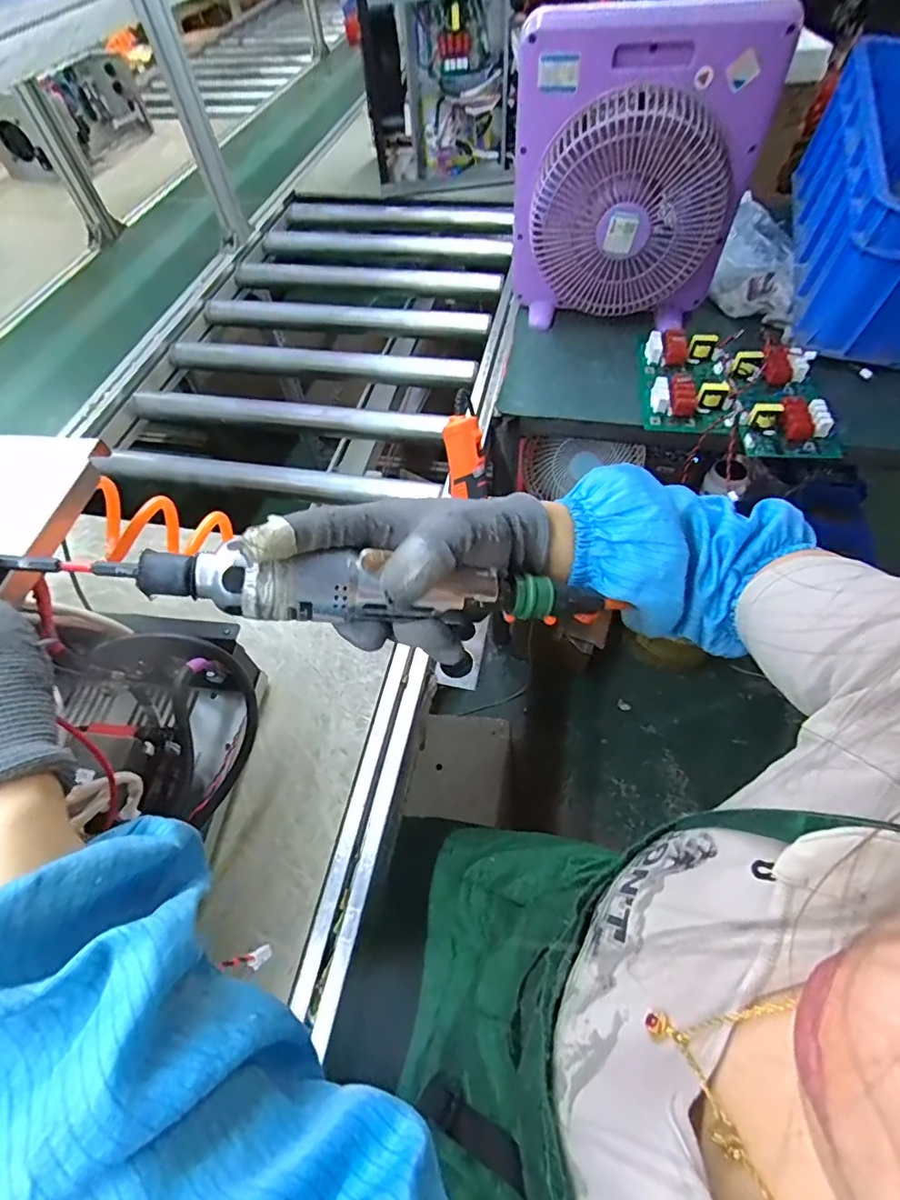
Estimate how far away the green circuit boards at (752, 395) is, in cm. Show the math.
Edges: (641, 404), (829, 404)
Real size ≈ 27.1 cm
Size in pixels = 829 − 641 = 188 px
Focal length ≈ 520 px
Depth = focal length × real size ÷ size in pixels = 520 × 27.1 ÷ 188 = 75.0 cm
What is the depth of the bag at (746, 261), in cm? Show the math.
Edges: (749, 192), (749, 318)
Real size ≈ 21.2 cm
Size in pixels = 318 − 192 = 126 px
Depth = focal length × real size ÷ size in pixels = 520 × 21.2 ÷ 126 = 87.5 cm
